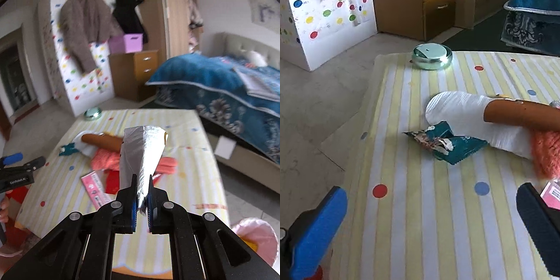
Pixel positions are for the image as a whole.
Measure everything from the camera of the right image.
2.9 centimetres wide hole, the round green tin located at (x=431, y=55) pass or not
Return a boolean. false
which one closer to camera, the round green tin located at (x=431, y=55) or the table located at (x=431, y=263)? The table.
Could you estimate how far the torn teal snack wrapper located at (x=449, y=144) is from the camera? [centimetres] 20.6 centimetres.
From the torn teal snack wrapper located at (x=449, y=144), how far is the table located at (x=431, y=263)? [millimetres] approx 109 millimetres
